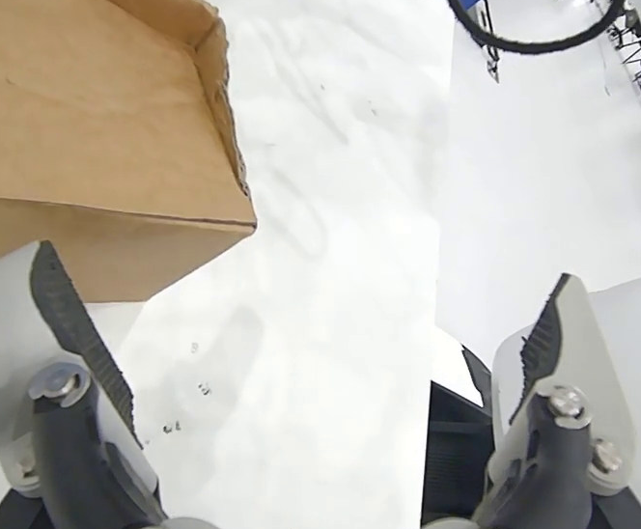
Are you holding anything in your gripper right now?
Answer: No, my gripper is open with nothing between its fingers.
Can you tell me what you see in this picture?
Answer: An open cardboard box sits on a white surface at the upper left, with my two gripper fingers spread apart in the foreground and a black curved cable or ring at the upper right.
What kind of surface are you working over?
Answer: I'm over a white, slightly wrinkled surface with a few small dark marks on it.
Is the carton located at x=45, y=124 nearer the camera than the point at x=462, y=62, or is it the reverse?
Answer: the carton located at x=45, y=124
